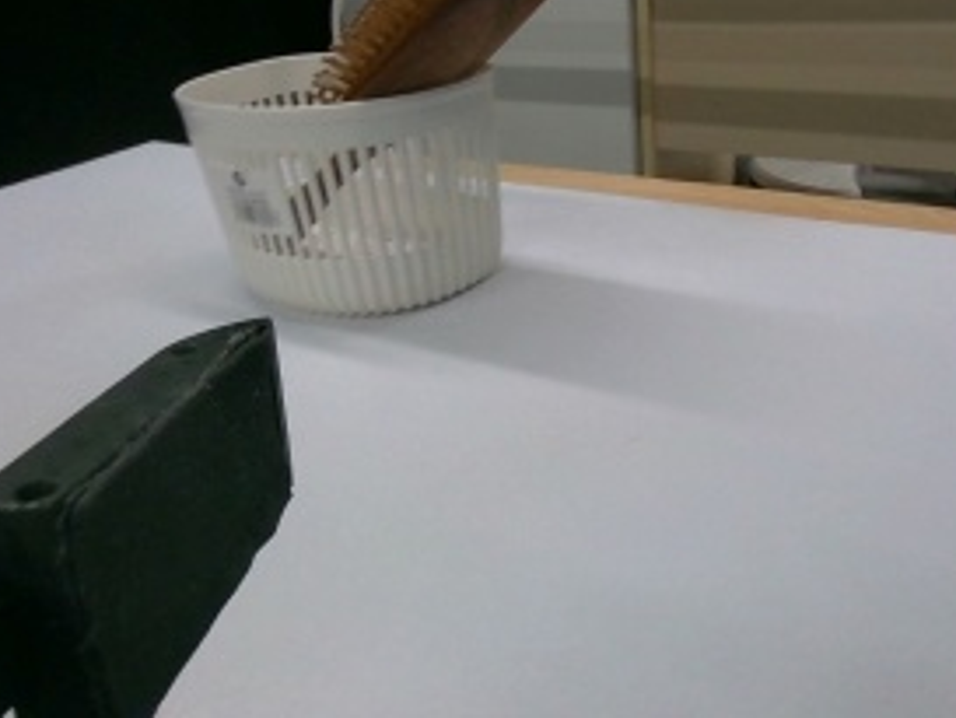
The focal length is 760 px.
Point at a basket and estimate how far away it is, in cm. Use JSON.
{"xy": [348, 183], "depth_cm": 32.3}
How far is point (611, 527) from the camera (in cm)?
22.6
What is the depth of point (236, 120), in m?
0.318
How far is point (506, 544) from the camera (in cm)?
22.3
